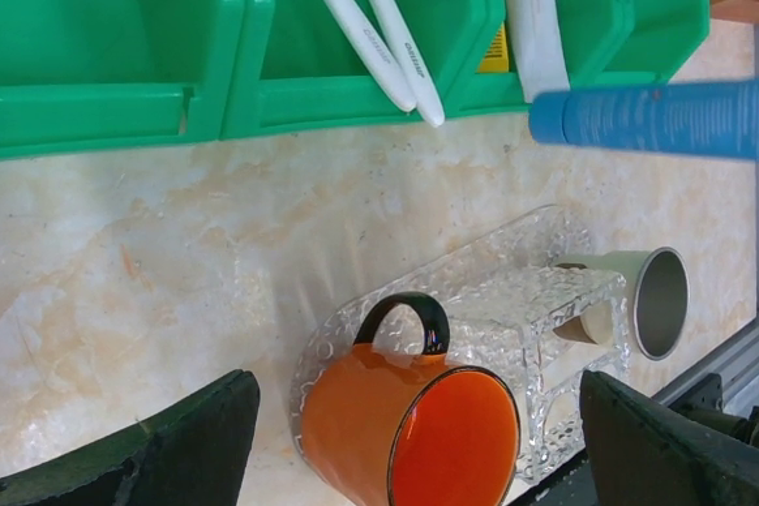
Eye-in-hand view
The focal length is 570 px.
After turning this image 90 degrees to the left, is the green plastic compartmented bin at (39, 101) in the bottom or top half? bottom
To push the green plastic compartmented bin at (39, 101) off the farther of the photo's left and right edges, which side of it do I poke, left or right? left
